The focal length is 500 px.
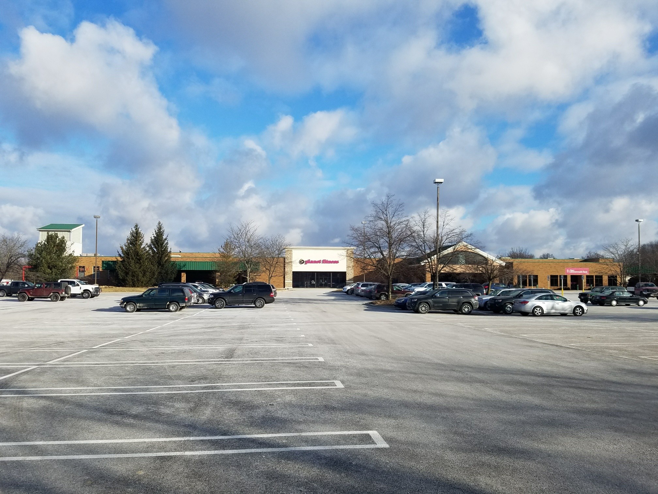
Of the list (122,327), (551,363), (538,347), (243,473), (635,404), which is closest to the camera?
(243,473)

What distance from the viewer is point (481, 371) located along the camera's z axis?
9883 millimetres

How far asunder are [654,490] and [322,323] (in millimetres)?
16932

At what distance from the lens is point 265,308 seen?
102ft

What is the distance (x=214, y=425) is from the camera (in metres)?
6.27

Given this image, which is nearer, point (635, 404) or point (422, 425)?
point (422, 425)

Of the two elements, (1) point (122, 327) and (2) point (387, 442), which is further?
(1) point (122, 327)

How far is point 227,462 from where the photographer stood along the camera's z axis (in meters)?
5.00

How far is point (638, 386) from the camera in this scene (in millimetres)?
8719

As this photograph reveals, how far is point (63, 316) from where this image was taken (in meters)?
24.8

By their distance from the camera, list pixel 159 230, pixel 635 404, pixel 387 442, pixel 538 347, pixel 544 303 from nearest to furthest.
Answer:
pixel 387 442
pixel 635 404
pixel 538 347
pixel 544 303
pixel 159 230

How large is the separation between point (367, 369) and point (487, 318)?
1649cm

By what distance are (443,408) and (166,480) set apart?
3.97 meters

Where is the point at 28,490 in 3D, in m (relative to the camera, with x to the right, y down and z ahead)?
(-2.63, 2.13, 4.37)

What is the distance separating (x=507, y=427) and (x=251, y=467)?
322 cm

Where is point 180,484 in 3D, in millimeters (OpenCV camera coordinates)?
(-1348, 2142, 4516)

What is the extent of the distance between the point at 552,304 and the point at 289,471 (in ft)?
84.0

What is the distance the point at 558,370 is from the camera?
10.1 m

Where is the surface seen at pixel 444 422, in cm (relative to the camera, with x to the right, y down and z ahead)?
(146, 223, 634)

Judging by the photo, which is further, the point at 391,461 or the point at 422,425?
the point at 422,425

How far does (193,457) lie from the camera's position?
5.16m

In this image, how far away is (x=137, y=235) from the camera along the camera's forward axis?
193ft

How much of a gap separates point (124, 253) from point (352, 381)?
55.2 m
